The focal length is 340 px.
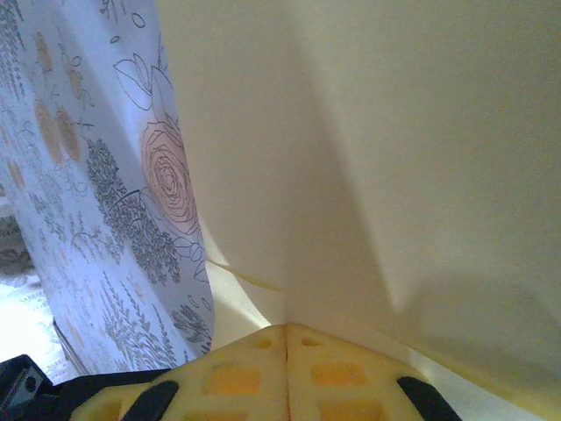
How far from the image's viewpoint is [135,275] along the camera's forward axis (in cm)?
17.5

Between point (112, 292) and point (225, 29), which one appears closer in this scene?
point (225, 29)

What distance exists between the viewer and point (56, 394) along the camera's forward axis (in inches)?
4.70

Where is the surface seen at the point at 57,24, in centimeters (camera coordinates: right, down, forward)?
(-9.5, -7.8, 14.2)

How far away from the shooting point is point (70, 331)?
45.7cm

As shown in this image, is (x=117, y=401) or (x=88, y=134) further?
(x=88, y=134)

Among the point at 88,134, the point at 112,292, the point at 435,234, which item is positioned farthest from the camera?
the point at 112,292

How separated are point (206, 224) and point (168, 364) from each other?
4.62 inches

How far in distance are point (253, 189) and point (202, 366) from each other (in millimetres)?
41

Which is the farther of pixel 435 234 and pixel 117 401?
pixel 117 401

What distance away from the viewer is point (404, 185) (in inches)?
2.22

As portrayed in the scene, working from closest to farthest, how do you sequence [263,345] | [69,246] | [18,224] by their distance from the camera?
1. [263,345]
2. [69,246]
3. [18,224]

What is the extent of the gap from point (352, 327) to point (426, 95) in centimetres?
5.0

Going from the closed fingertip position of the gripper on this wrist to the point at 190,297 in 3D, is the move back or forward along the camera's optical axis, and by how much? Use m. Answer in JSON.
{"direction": "forward", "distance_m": 0.040}

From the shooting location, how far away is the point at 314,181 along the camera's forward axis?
0.07m

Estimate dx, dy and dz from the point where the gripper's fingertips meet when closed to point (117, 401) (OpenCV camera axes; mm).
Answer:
(-59, 31, 24)

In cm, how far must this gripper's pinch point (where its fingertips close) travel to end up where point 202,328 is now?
5.5

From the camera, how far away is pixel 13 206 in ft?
1.50

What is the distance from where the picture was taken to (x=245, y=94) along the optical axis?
76 mm

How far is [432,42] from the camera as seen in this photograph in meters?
0.05

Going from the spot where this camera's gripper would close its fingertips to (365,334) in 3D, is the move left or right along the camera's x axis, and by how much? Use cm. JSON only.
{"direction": "right", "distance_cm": 1.7}

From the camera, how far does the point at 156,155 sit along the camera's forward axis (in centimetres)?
11.6

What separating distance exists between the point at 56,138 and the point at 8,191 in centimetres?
34.5

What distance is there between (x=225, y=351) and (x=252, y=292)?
0.03 m

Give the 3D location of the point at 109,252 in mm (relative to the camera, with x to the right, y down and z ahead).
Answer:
(-100, 24, 196)

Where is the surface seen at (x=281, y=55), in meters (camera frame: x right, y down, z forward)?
(0.000, -0.030, 0.065)

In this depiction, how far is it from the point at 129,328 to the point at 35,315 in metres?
0.49
